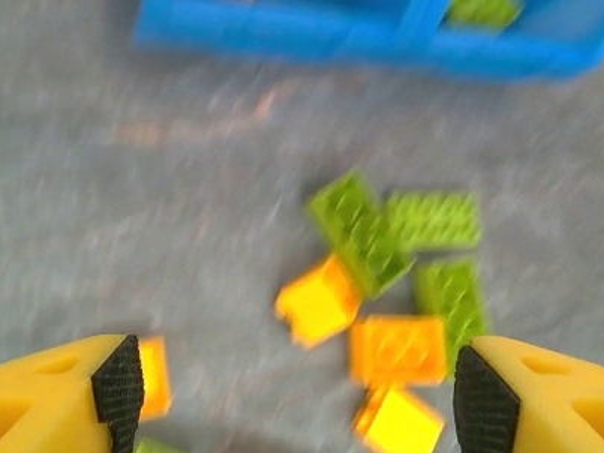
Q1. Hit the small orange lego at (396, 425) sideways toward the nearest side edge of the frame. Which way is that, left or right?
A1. right

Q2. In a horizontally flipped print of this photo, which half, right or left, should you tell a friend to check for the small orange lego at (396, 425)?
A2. left

